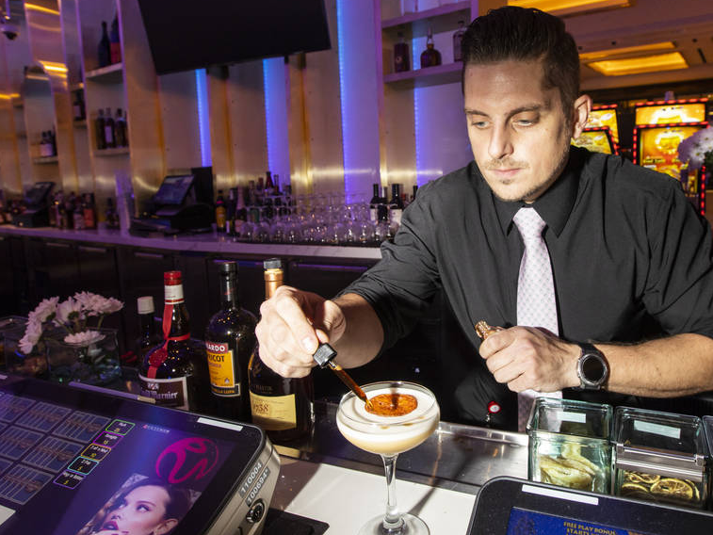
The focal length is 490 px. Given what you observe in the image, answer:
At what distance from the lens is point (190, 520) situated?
71cm

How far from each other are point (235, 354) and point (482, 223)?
2.79 feet

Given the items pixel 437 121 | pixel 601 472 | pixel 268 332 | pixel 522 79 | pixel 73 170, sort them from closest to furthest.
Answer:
1. pixel 601 472
2. pixel 268 332
3. pixel 522 79
4. pixel 437 121
5. pixel 73 170

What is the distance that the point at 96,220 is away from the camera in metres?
5.30

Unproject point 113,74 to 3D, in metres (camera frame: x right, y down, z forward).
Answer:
(-2.19, -1.79, 4.78)

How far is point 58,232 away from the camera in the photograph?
17.3ft

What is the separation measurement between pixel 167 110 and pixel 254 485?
14.5ft

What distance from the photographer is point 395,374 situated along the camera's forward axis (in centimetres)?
295

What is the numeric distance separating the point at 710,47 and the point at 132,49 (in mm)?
8662

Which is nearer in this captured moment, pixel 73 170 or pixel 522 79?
pixel 522 79

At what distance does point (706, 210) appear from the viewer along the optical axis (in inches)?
116

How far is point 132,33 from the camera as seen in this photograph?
14.3ft

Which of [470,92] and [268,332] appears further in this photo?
[470,92]

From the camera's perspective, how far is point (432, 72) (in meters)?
3.06

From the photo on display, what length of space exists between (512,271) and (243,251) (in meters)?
2.44

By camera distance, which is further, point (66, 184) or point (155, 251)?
point (66, 184)

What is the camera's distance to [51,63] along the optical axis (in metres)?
5.80

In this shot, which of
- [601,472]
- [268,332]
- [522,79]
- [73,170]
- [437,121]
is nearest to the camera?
[601,472]

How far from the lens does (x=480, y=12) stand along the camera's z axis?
2.79 metres

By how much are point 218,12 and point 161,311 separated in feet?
7.76

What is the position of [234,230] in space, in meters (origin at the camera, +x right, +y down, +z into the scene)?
(-0.94, -0.31, 4.12)

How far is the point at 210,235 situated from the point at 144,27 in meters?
1.92

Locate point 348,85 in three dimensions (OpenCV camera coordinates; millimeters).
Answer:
(-45, -1449, 3857)
